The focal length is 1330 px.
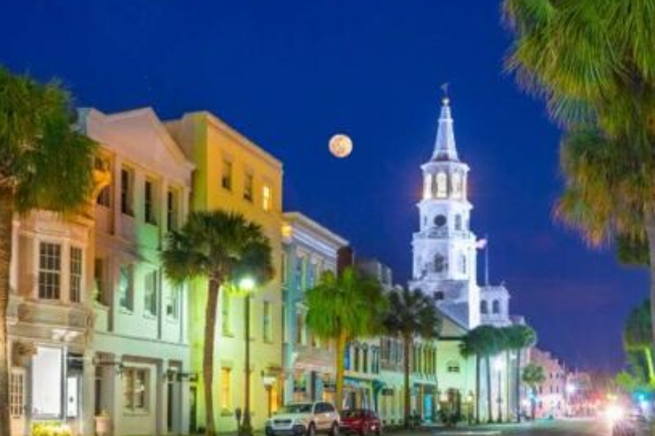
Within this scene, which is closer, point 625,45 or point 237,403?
point 625,45

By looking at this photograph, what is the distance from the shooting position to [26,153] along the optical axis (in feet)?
110

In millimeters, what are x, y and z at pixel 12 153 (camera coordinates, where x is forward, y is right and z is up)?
(33173, -7769, 1593)

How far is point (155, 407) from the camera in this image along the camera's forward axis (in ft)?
166

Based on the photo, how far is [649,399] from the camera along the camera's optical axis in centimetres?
6889

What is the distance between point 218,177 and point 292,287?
41.2 ft

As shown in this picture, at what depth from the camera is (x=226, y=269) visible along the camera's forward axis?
49041 mm

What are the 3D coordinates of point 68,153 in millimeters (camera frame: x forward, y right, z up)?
(34315, -6612, 1650)

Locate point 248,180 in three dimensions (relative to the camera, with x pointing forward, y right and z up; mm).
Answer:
(60820, -3580, 1689)

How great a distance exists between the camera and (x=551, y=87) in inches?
748

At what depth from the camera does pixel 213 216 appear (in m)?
48.7

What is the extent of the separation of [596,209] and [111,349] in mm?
19908

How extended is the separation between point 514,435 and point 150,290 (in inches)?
849

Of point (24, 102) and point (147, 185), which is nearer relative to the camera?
point (24, 102)

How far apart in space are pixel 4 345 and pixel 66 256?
30.9 ft

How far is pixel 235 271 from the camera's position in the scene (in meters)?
49.2

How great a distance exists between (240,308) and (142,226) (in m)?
10.4

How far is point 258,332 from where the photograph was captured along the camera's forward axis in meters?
61.8

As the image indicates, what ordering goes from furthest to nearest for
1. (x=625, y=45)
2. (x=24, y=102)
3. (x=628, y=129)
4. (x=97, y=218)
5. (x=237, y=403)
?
(x=237, y=403)
(x=97, y=218)
(x=24, y=102)
(x=628, y=129)
(x=625, y=45)

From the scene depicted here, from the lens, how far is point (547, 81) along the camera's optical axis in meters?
18.8

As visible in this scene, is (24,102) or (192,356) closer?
(24,102)

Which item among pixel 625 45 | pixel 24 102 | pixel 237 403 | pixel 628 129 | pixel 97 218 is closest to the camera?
pixel 625 45

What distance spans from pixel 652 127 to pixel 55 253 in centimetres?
2581
